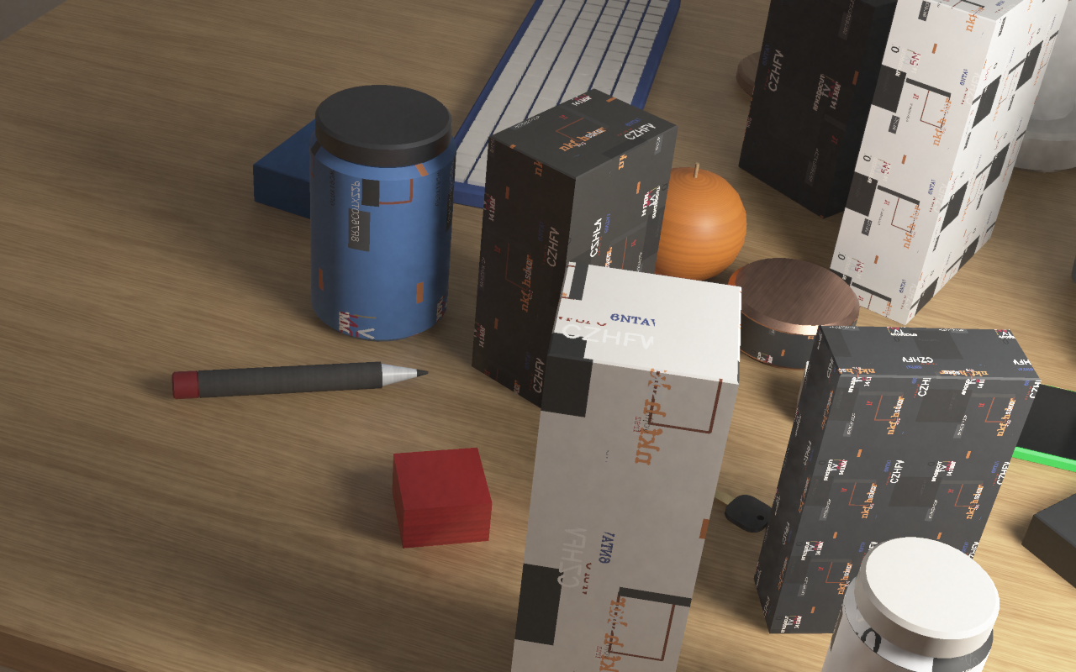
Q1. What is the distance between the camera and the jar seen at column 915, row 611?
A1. roughly 0.547 metres

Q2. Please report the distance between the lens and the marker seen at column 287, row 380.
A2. roughly 0.797 metres

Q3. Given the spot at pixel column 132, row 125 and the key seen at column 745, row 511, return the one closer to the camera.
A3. the key seen at column 745, row 511

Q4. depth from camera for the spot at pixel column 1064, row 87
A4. roughly 1.104 metres

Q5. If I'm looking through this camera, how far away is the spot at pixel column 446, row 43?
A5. roughly 1.222 metres

